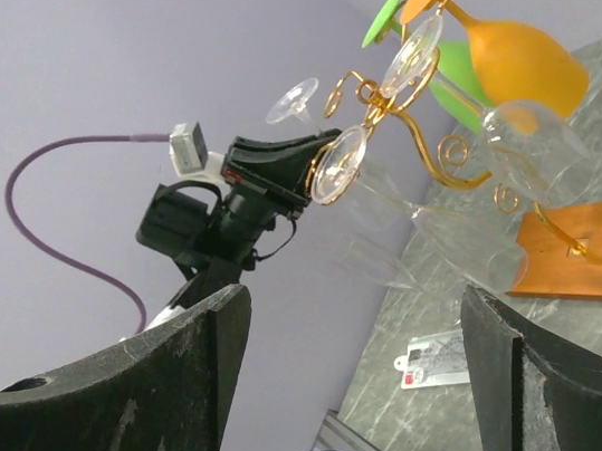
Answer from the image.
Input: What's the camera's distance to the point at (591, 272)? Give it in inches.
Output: The estimated depth of the point at (591, 272) from the camera is 19.6in.
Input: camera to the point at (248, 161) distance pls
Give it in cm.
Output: The point at (248, 161) appears at a camera distance of 52.1cm.
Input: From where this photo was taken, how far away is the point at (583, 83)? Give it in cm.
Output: The point at (583, 83) has a depth from the camera of 42.1cm.
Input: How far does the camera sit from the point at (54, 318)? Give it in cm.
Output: The estimated depth of the point at (54, 318) from the camera is 76.5cm.
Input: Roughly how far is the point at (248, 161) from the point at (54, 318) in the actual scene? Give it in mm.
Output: The point at (54, 318) lies at a distance from the point at (248, 161) of about 441mm.
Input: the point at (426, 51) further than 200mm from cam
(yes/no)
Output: Yes.
